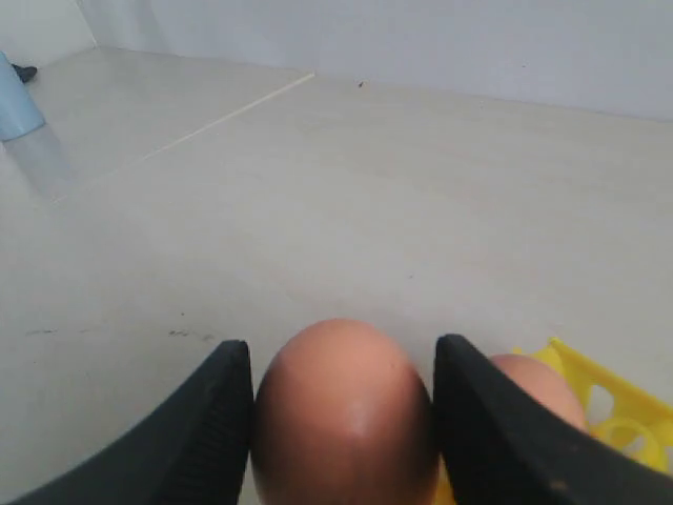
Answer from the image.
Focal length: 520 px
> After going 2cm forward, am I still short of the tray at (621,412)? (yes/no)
Yes
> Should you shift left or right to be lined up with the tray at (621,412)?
right
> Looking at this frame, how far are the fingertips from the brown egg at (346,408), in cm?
1.7
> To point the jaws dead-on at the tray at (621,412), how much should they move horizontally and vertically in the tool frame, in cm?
9.5 to the right / 4.5 down
